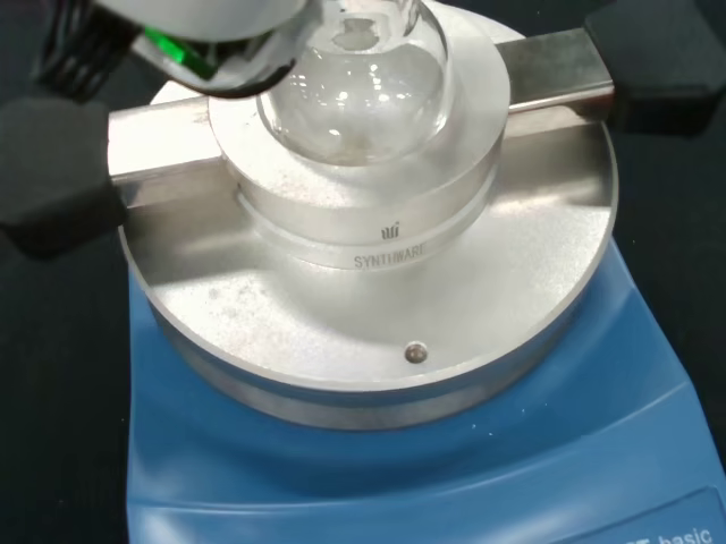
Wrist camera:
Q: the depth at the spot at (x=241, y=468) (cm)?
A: 19.1
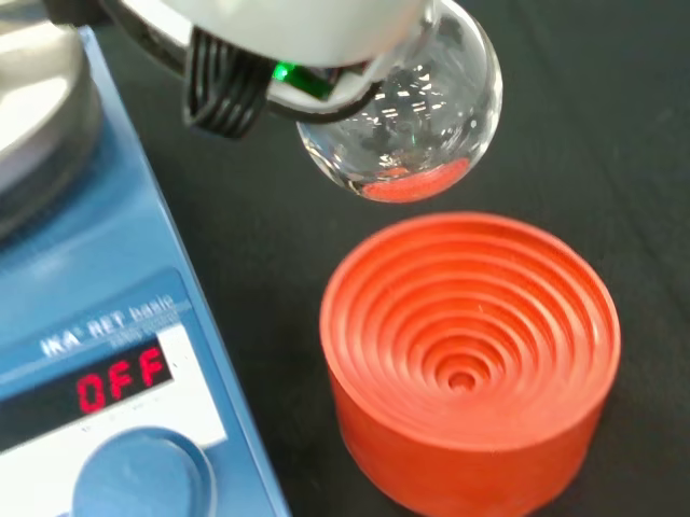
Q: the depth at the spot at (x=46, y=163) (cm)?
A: 23.5
